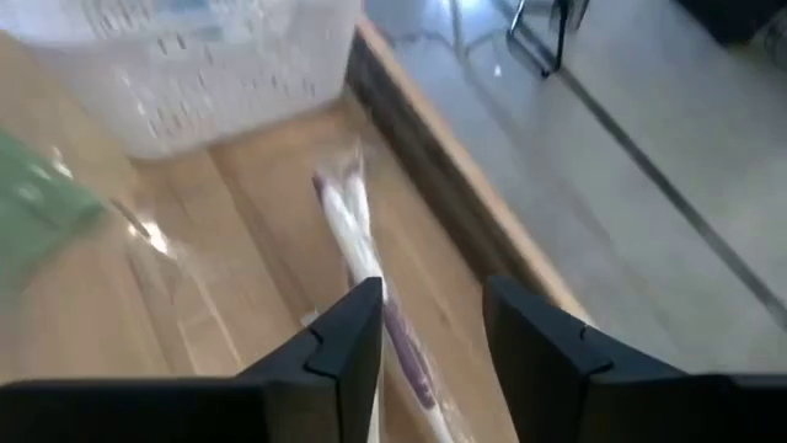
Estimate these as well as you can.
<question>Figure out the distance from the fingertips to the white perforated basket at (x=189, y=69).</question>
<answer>About 13.6 centimeters.</answer>
